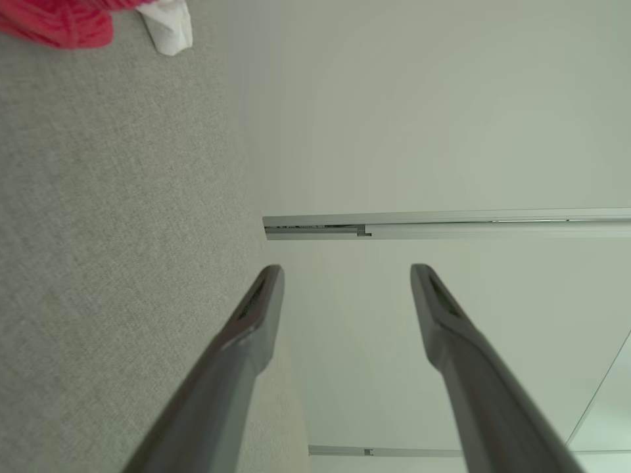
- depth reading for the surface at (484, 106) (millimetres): 607
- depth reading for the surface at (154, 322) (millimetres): 193
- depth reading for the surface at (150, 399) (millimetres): 187
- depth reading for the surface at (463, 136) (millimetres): 640
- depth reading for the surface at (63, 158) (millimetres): 146
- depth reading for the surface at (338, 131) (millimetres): 671
